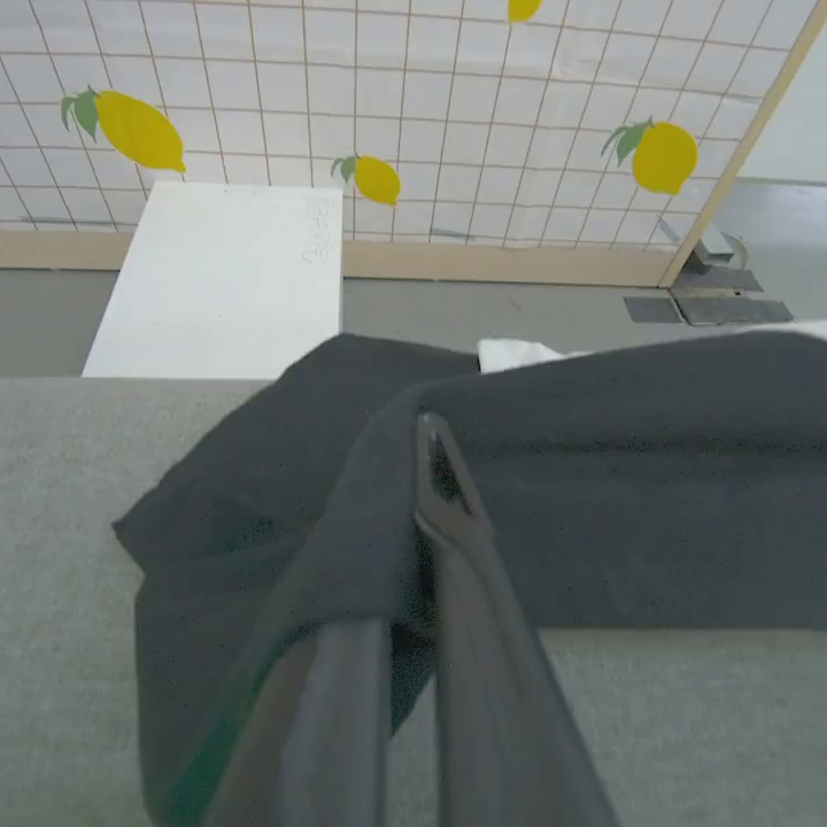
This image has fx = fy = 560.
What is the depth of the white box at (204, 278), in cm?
56.3
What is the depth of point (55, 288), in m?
0.742
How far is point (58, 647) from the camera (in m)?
0.155
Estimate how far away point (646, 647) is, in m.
0.163
